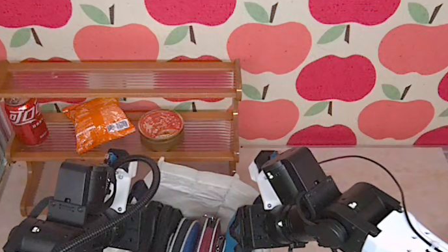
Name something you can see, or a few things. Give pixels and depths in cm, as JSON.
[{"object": "orange snack bag", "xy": [98, 122], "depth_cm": 101.2}, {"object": "round gold red tin", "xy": [158, 129], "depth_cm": 100.5}, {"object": "red soda can", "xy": [26, 120], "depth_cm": 96.3}]
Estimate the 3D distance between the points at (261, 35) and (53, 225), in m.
0.676
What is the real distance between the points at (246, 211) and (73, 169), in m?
0.255
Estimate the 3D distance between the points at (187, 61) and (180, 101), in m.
0.114
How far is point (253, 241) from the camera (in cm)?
68.8
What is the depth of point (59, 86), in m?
1.186
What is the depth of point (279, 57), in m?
1.085
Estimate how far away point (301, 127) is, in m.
1.232
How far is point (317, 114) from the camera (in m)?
1.201
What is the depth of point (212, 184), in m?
0.854
